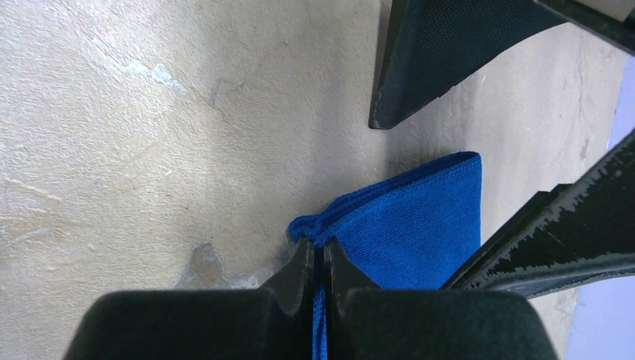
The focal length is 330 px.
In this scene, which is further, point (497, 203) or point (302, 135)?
point (497, 203)

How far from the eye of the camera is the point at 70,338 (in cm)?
11.1

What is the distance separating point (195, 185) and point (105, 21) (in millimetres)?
60

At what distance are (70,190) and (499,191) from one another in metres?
0.266

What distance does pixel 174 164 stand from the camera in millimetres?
120

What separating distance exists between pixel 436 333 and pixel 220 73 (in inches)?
4.65

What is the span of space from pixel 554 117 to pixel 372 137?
0.695 feet

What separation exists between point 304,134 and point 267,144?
0.018 metres

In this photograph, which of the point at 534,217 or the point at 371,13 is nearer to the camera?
the point at 534,217

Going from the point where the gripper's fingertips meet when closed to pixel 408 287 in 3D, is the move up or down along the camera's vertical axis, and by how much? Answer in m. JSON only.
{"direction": "down", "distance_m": 0.035}

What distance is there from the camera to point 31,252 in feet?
0.332

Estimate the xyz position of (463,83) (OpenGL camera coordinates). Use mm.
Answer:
(88, 64, -204)

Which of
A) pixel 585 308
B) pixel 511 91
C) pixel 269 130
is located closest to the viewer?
pixel 269 130

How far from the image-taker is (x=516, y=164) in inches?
10.26

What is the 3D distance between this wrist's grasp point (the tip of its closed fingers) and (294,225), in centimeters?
1.4

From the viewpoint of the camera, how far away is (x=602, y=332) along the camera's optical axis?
39.4cm

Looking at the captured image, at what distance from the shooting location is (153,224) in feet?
0.392

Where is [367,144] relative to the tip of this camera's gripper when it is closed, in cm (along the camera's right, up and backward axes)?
(2.5, 4.7, -2.1)

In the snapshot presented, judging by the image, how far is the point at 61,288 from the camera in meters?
0.107

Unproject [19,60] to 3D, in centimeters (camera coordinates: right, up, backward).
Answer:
(-8.7, 3.5, -9.2)

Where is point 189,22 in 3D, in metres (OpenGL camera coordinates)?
(-0.047, 0.057, -0.113)

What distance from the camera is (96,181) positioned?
0.107 m

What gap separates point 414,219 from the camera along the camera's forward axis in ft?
0.595

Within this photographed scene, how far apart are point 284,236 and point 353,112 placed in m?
0.068

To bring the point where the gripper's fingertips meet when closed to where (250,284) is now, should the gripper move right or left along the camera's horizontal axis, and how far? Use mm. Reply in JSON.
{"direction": "left", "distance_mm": 31}

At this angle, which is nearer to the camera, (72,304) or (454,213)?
(72,304)

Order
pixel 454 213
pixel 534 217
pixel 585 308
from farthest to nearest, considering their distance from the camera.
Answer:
pixel 585 308
pixel 454 213
pixel 534 217
